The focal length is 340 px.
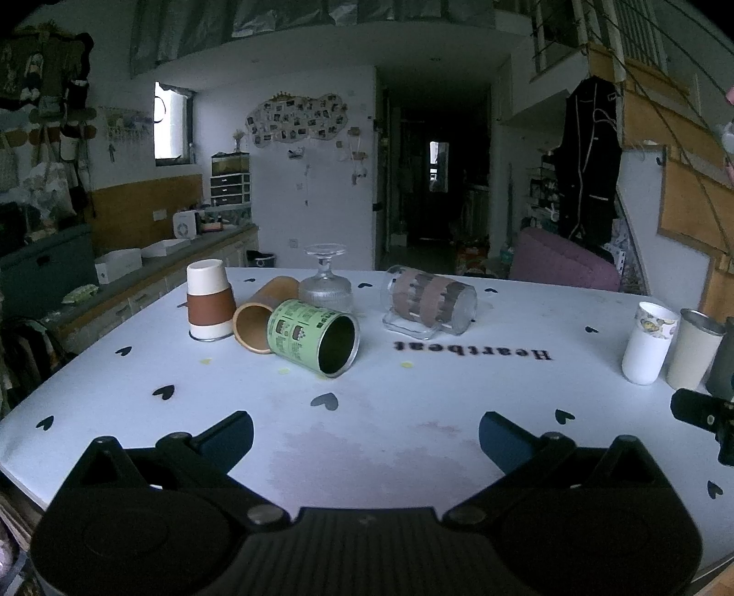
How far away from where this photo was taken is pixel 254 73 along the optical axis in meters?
2.178

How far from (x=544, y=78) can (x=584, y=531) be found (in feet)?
6.500

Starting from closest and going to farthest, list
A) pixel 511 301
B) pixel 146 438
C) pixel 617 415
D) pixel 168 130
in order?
pixel 146 438, pixel 617 415, pixel 511 301, pixel 168 130

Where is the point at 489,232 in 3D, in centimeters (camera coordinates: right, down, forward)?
(110.5, -91.2, 283.3)

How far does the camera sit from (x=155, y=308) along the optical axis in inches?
22.32

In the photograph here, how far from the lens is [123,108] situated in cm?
157.1

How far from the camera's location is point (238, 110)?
8.092 feet

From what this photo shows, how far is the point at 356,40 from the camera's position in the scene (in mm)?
1670

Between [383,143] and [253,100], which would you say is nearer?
[253,100]

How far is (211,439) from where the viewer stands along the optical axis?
0.102m

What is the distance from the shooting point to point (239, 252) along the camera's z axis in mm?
2705

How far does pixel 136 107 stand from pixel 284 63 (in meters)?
1.210

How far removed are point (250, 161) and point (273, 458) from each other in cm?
307.4

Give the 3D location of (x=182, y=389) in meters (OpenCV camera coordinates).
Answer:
(-0.210, 0.063, 0.351)

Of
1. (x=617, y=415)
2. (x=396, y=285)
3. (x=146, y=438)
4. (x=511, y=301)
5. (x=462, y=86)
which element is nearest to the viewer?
(x=146, y=438)

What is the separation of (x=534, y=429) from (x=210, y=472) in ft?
1.004

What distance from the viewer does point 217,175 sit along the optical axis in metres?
2.599

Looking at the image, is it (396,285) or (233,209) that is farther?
(233,209)

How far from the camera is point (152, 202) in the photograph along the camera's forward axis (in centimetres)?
217.9

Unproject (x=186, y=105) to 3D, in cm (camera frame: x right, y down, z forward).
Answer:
(-168.3, -214.7, 236.0)

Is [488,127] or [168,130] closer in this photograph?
[168,130]

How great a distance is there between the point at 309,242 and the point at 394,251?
1.271m

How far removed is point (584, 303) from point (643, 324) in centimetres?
30.9
